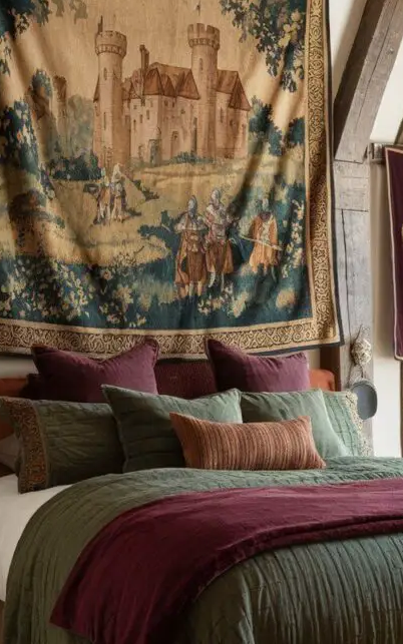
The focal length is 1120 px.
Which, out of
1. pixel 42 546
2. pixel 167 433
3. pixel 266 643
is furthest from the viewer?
pixel 167 433

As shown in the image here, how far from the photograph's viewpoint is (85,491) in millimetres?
3246

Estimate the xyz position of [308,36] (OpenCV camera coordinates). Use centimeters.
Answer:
(46, -124, 486)

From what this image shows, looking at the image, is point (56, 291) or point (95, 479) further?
point (56, 291)

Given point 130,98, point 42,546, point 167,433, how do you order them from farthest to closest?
1. point 130,98
2. point 167,433
3. point 42,546

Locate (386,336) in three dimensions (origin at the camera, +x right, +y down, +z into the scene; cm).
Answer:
(87, 7, 529)

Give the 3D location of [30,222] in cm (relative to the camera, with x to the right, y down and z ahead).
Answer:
(-65, -37, 425)

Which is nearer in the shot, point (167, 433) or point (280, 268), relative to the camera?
point (167, 433)

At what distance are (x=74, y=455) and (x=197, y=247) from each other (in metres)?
1.27

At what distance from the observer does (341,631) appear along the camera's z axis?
2.56 m

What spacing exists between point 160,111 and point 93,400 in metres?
1.28

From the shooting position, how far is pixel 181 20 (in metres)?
4.57

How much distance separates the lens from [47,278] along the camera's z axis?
14.1 feet

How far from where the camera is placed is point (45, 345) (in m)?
4.28

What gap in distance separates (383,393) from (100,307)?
160 centimetres

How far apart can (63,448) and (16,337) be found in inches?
27.3

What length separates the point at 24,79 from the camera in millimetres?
4234

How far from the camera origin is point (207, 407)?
3.94m

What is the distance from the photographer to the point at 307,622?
2.53 m

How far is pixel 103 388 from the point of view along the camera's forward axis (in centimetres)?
383

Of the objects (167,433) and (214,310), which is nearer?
(167,433)

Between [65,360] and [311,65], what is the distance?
1.79 meters

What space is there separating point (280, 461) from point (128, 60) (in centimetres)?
174
